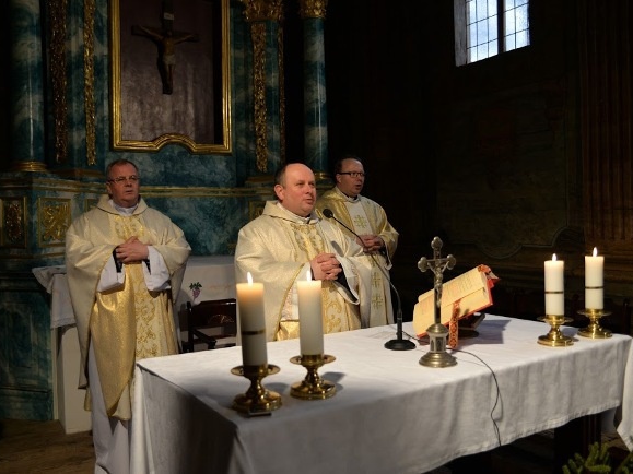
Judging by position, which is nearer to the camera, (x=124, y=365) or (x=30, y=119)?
(x=124, y=365)

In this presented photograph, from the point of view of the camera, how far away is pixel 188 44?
272 inches

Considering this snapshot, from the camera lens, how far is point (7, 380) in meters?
5.31

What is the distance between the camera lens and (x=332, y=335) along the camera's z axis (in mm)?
2973

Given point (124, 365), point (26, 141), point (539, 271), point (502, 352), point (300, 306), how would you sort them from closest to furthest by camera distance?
1. point (300, 306)
2. point (502, 352)
3. point (124, 365)
4. point (26, 141)
5. point (539, 271)

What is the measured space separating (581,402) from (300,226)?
67.9 inches

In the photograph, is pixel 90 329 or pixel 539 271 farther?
pixel 539 271

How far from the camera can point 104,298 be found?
403cm

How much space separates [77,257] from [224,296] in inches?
79.4

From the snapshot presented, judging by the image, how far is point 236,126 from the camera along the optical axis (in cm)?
713

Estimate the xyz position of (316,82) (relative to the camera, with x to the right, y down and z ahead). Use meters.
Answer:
(0.00, -1.65, 7.12)

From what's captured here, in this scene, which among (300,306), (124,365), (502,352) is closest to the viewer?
(300,306)

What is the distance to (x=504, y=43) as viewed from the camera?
708cm

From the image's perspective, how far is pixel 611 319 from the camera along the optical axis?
3360 mm

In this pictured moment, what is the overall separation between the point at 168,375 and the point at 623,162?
454cm

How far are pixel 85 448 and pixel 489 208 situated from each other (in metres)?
4.59

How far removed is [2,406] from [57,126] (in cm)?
242

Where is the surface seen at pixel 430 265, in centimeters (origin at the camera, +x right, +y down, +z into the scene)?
(43, 11, 249)

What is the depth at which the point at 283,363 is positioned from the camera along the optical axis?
2433 mm

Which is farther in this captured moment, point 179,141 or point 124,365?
point 179,141

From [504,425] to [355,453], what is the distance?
67cm

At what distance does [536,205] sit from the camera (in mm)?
6532

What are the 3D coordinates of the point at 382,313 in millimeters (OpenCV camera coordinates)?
(531, 624, 5394)
